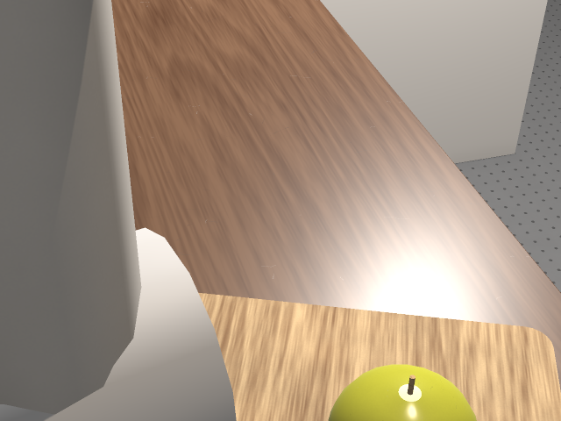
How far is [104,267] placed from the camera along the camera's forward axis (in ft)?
0.948

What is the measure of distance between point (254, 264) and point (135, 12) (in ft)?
1.253

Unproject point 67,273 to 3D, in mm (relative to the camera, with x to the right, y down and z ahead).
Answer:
(-64, 19, 277)

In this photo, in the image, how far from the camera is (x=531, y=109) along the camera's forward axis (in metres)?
2.247

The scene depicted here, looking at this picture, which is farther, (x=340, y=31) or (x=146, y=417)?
(x=340, y=31)

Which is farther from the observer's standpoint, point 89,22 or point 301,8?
point 301,8

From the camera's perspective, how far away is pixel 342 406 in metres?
0.416

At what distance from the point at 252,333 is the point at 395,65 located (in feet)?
4.526

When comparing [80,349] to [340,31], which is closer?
[80,349]

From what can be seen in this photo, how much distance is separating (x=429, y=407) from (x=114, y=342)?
16.0cm

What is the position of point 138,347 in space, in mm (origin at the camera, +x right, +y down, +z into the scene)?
(-49, 47, 316)

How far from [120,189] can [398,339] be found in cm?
27.7

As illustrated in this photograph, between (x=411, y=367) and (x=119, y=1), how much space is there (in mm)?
576

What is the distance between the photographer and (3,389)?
0.959 ft

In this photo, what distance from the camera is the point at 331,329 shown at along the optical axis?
0.531 meters

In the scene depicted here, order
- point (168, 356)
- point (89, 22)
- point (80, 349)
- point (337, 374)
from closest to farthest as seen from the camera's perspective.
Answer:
point (89, 22), point (80, 349), point (168, 356), point (337, 374)

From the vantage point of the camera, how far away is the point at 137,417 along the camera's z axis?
31.3 centimetres

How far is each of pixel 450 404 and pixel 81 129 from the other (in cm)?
22.6

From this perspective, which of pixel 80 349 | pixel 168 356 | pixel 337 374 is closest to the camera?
pixel 80 349

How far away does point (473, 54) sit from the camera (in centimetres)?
187.9

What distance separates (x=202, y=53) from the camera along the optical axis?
0.804 meters

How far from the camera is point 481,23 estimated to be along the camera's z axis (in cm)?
183.9

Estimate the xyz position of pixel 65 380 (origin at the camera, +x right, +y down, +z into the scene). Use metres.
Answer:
(-0.070, 0.055, 0.297)
